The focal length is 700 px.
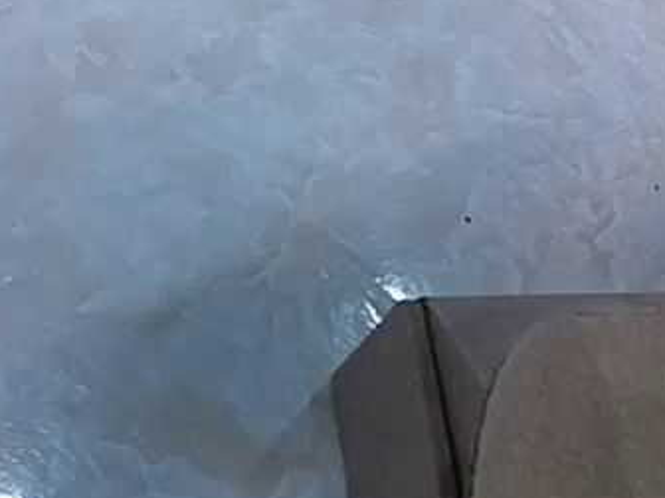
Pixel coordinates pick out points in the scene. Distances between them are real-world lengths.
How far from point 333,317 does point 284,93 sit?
91 millimetres

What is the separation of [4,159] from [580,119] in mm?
239

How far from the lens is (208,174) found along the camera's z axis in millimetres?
233

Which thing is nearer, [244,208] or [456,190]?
[244,208]

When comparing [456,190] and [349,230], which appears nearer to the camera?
[349,230]

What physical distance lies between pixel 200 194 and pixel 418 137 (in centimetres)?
8.9

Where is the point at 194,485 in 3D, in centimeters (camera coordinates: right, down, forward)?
(-3.8, 6.5, 18.3)

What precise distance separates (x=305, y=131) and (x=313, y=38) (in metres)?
0.050

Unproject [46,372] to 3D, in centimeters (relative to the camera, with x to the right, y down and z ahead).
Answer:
(-8.2, 3.4, 18.7)

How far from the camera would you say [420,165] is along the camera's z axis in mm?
261

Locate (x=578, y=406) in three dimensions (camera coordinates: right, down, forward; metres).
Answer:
(0.035, 0.022, 0.093)

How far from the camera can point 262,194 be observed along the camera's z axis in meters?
0.235

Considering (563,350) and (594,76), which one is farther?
(594,76)

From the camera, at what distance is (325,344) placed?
215mm

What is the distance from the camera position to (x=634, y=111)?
0.319 metres

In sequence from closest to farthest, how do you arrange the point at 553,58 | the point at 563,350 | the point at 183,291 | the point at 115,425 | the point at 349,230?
1. the point at 563,350
2. the point at 115,425
3. the point at 183,291
4. the point at 349,230
5. the point at 553,58

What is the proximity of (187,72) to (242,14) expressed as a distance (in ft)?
0.135

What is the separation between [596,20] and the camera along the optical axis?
0.349m

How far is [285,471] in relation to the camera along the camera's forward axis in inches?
7.57

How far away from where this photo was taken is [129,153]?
22.9cm

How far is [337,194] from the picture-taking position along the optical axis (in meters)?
0.244

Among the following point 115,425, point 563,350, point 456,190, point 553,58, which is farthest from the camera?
point 553,58
